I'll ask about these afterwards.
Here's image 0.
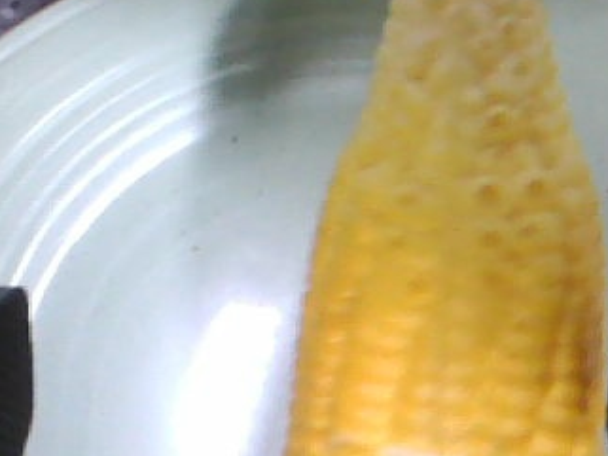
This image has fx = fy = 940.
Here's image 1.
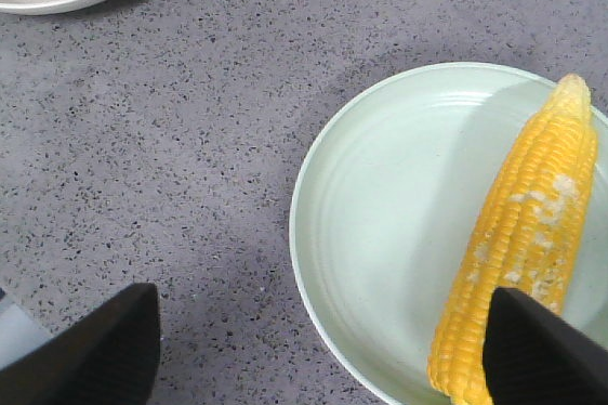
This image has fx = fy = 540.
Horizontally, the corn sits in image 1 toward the right.
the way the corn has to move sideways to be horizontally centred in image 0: left.
